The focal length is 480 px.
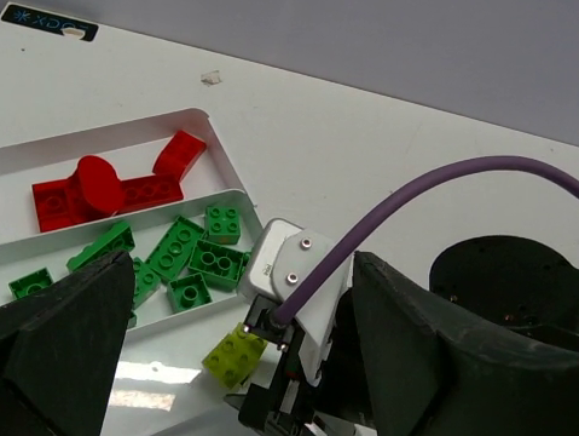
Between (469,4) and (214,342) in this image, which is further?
(469,4)

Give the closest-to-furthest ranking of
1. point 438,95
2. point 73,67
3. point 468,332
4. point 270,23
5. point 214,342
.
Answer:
point 468,332
point 214,342
point 73,67
point 270,23
point 438,95

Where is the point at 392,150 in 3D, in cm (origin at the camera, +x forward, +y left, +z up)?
(62.0, -13.1, 8.7)

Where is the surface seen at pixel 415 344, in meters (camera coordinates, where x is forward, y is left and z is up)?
(0.091, -0.023, -0.024)

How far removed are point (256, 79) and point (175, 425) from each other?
42.4cm

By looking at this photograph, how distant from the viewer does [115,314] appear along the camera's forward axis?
0.421ft

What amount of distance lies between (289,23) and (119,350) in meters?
0.533

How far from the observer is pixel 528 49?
0.604m

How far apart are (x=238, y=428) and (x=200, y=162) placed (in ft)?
0.893

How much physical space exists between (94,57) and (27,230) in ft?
0.808

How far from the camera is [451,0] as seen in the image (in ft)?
1.815

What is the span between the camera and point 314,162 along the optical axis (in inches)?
22.46

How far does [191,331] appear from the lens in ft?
1.378

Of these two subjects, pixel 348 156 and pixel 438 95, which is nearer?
pixel 348 156

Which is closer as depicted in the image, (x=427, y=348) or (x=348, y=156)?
(x=427, y=348)

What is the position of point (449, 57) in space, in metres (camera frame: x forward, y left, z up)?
(0.620, -0.205, 0.207)

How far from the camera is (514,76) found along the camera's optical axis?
641 millimetres

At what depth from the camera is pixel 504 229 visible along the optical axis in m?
0.604

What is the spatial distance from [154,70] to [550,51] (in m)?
0.495

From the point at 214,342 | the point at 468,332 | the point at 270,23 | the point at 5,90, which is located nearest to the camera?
the point at 468,332

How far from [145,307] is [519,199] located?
49.7cm

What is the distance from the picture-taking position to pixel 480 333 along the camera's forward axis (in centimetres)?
8.4

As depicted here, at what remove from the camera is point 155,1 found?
1.853ft
